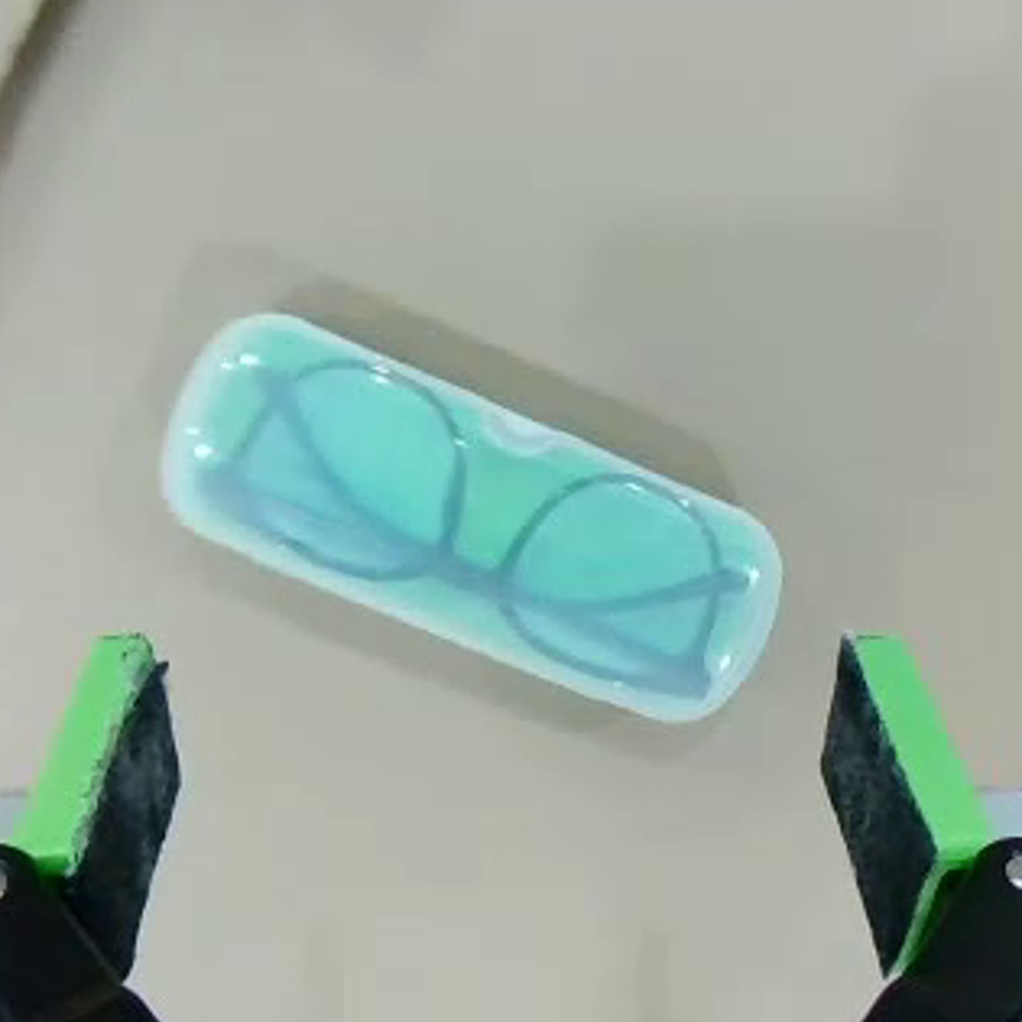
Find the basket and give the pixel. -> I don't see any basket in this image.
i wonder if the mint green case @ (475, 559) is wider than 8.6 cm
True or false? -> False
